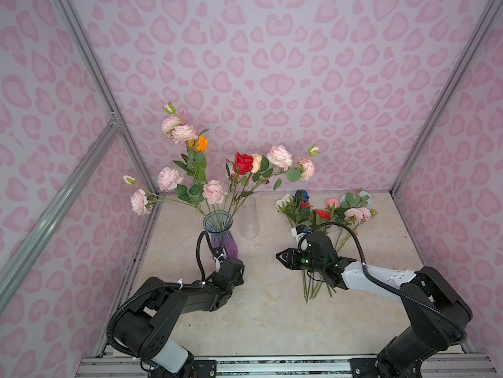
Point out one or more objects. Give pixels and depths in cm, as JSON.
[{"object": "diagonal aluminium frame strut", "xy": [111, 133], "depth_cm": 88.5}, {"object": "left aluminium frame strut", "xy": [109, 92], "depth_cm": 87.5}, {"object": "aluminium base rail", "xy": [437, 372], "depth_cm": 75.6}, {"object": "right aluminium frame strut", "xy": [491, 8], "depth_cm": 70.8}]
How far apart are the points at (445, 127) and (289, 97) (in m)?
0.588
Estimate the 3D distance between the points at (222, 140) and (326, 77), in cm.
46.4
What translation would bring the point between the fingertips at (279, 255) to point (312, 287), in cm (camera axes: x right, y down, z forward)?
12.3, 12.0, 2.7
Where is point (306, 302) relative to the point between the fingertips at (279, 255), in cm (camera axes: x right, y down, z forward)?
9.7, 16.6, -0.3
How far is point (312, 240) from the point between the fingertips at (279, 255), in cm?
21.0
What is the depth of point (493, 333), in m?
0.754
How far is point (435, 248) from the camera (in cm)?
101.1
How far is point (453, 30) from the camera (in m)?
0.769
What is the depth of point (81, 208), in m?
0.799
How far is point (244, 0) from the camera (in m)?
0.726
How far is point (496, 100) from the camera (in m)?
0.737
